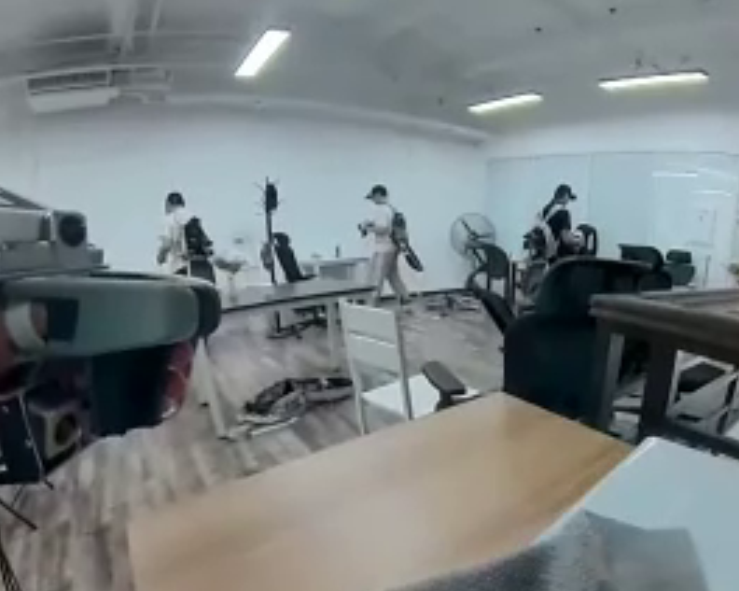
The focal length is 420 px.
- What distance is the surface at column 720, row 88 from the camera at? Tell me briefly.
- I'd estimate 3.74 m.
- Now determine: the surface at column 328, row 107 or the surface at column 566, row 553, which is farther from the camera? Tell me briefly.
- That would be the surface at column 328, row 107.
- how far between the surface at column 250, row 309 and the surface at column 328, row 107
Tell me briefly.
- 3.85 m or so.
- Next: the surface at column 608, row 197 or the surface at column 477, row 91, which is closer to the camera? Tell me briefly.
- It's the surface at column 608, row 197.
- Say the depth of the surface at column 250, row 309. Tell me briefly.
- 2.93 m, roughly.
